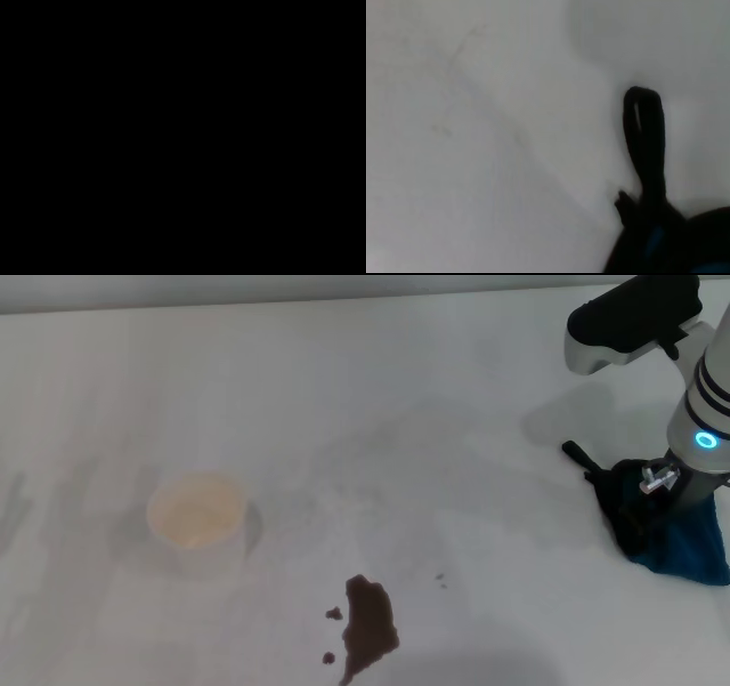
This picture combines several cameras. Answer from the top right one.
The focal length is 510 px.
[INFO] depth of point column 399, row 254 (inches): 7.0
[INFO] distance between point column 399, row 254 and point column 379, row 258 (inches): 0.3
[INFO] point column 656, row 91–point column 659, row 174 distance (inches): 1.2
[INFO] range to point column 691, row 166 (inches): 7.5
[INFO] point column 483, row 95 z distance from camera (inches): 7.1
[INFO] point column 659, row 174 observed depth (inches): 7.5
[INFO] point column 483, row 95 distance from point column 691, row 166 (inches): 3.2
